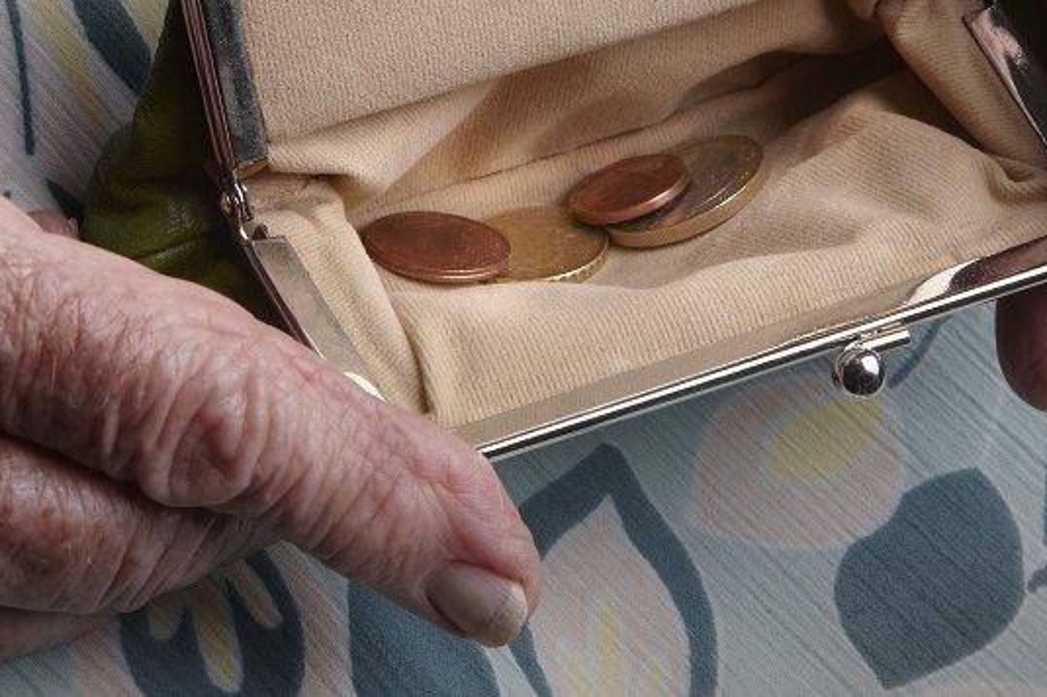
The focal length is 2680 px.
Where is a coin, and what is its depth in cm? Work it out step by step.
Pixel: (703, 196)
Opposite edges: (629, 247), (760, 147)
Apparent size = sqrt((760 - 629)**2 + (247 - 147)**2) = 165 px
True size ~ 2.3 cm
Distance from the camera = focal length * true size / apparent size = 2680 * 2.3 / 165 = 37.4 cm
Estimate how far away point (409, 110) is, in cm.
36.4
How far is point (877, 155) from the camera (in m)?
0.364
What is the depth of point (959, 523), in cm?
37.1
